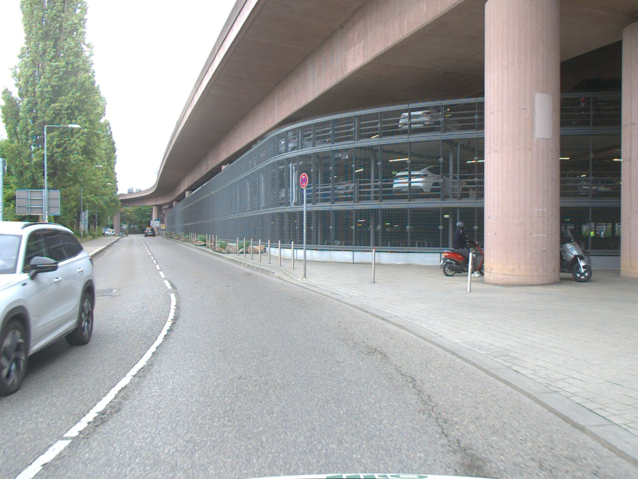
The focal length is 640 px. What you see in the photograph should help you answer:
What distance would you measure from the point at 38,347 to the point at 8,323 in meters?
0.69

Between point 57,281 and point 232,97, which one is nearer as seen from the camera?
point 57,281

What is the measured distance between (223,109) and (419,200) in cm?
2674

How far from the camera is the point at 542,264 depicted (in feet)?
54.3

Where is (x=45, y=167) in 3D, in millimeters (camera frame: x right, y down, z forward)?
(-23360, -5859, 55890)

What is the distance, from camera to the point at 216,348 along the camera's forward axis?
842 cm

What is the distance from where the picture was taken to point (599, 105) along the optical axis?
2375 centimetres

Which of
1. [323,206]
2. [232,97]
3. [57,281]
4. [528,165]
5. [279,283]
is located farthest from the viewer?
[232,97]

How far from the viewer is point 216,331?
9.85 m

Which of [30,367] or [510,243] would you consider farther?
[510,243]

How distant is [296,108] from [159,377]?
3052 cm

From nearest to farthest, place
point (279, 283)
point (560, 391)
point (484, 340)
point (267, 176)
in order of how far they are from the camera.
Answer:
point (560, 391)
point (484, 340)
point (279, 283)
point (267, 176)

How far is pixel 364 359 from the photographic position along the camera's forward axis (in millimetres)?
7543

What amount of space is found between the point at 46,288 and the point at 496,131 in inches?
507

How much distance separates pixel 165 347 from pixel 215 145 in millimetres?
61292

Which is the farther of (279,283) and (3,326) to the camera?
(279,283)

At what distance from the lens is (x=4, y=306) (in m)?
6.44

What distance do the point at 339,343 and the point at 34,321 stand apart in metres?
3.67

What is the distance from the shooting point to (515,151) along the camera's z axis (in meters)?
16.6

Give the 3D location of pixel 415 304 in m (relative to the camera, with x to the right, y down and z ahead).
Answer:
(1.88, 1.20, 12.49)

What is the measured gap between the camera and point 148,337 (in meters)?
9.48

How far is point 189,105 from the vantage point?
52778 millimetres

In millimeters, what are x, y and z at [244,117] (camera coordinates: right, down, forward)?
(-5900, -9229, 51480)
